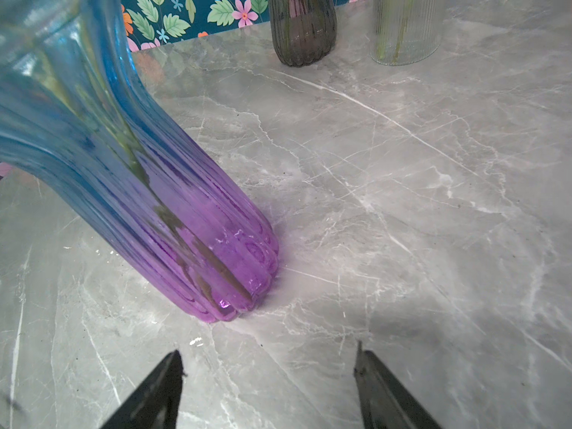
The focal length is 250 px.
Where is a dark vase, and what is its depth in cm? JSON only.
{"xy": [304, 35], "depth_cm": 37.5}
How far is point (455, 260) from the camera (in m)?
0.20
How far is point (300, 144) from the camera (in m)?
0.32
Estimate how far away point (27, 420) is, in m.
0.25
